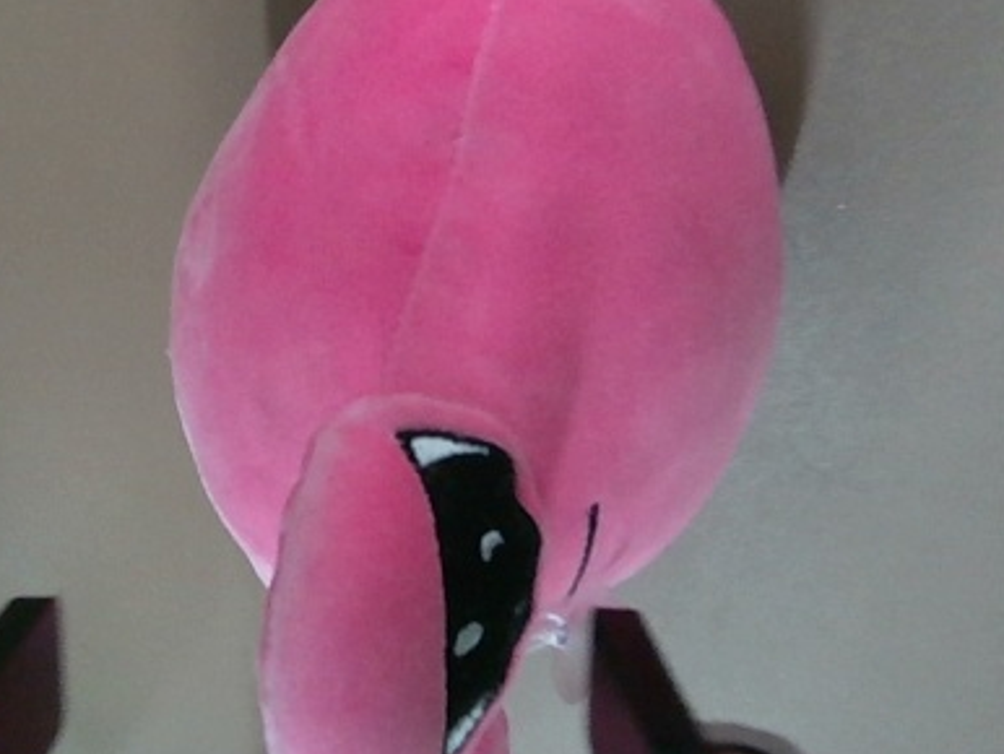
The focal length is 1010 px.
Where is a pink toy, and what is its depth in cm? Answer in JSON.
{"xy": [474, 297], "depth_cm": 17.3}
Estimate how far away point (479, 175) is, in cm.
18.2
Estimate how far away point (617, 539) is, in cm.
19.6
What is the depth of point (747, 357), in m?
0.21
